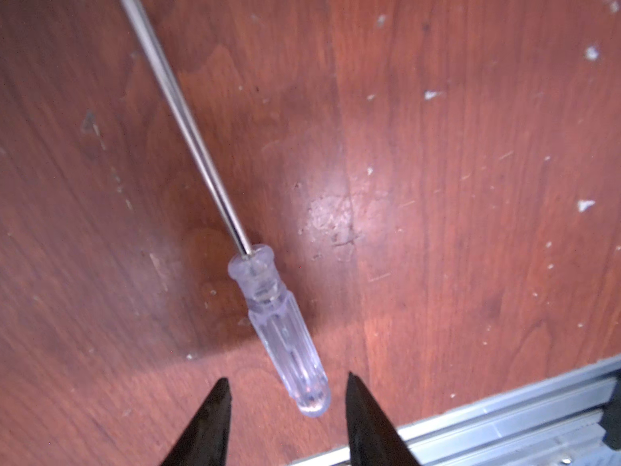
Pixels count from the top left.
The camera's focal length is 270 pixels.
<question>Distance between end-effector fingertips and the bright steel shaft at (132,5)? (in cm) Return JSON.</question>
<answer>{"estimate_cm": 11.3}</answer>
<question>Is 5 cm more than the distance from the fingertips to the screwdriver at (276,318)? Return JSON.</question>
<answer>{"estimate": true}</answer>
